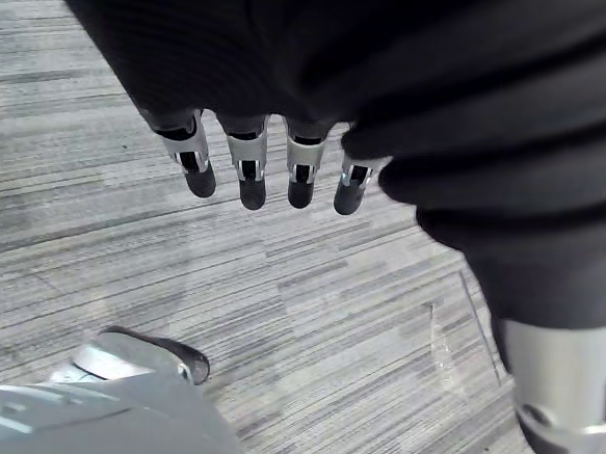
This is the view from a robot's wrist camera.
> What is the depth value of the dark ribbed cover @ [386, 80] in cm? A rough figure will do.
about 6 cm
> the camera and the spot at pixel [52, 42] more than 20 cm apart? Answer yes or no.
yes
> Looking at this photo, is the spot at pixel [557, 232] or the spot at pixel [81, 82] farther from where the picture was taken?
the spot at pixel [81, 82]
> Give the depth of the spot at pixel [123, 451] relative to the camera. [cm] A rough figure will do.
about 13 cm
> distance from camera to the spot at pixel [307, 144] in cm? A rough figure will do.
about 14 cm
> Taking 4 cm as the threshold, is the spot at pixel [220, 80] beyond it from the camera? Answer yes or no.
yes
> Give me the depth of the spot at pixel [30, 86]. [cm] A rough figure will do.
about 55 cm
